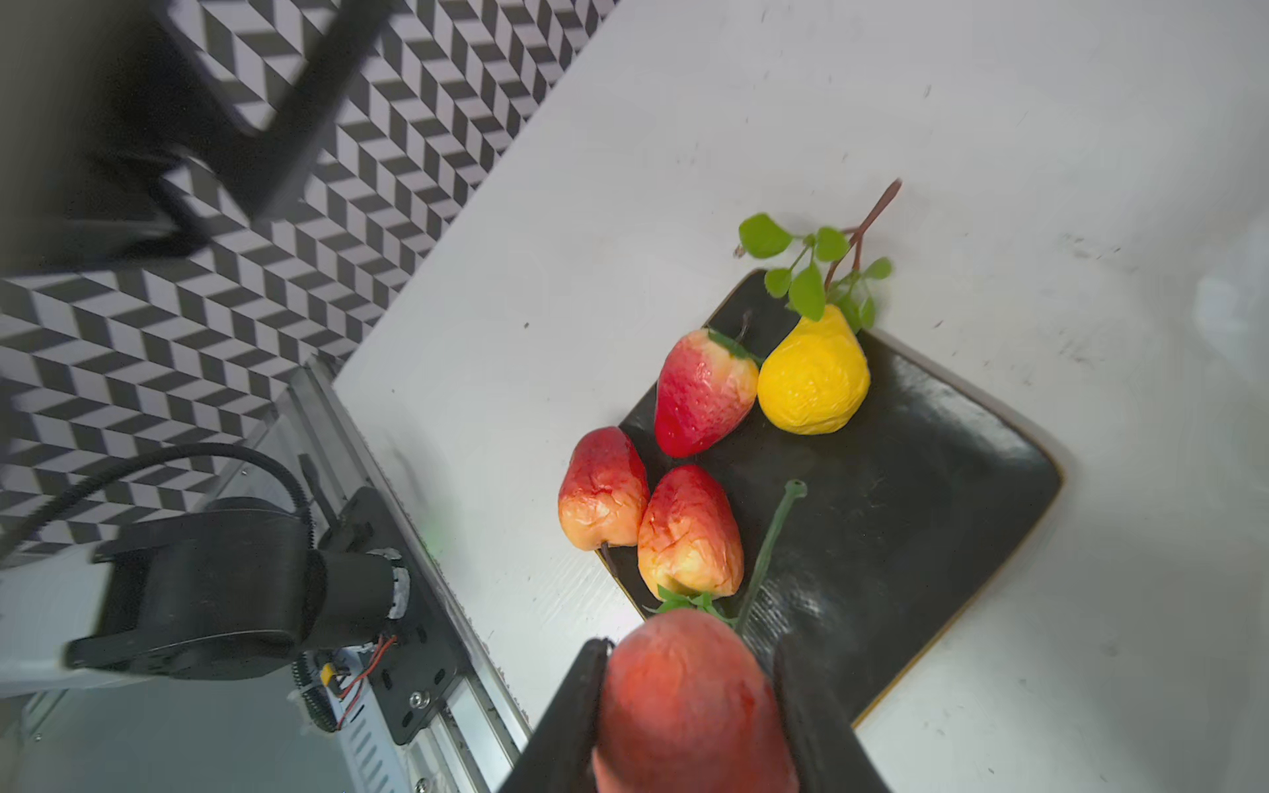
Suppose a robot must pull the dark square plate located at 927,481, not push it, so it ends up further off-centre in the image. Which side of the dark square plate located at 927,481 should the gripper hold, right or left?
Right.
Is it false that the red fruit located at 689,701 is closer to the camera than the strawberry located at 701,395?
No.
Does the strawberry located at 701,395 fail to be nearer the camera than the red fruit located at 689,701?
Yes.
